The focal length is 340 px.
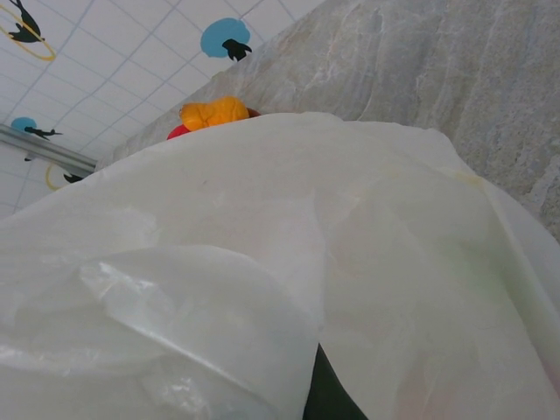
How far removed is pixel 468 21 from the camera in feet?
0.952

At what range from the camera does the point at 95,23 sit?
508mm

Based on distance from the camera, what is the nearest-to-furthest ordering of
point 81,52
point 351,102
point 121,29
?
1. point 351,102
2. point 121,29
3. point 81,52

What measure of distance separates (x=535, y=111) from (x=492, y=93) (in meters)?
0.036

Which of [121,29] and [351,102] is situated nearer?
[351,102]

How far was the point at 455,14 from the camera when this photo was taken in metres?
0.301

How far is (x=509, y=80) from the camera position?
0.253 meters

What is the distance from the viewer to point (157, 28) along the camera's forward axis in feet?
1.685

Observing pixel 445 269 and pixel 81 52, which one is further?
pixel 81 52

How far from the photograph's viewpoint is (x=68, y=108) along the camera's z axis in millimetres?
693

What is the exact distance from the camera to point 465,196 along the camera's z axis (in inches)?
8.43

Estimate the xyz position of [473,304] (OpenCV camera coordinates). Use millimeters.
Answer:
(113, 56, 201)

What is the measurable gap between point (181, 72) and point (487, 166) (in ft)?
1.707

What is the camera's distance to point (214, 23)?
0.502 metres

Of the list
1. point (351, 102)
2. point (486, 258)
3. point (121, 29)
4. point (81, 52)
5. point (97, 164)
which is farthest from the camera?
point (97, 164)

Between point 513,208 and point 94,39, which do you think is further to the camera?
point 94,39

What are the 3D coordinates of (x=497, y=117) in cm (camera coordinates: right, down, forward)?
(15.8, -6.9, 25.1)

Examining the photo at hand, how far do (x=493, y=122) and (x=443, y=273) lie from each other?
0.125 meters

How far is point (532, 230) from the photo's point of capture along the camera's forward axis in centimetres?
20.4

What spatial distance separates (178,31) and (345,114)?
32.7cm

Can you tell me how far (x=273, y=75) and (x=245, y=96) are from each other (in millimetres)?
54

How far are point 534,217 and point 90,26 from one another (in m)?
0.612

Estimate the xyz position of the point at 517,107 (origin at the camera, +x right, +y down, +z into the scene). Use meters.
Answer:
(0.169, -0.074, 0.244)
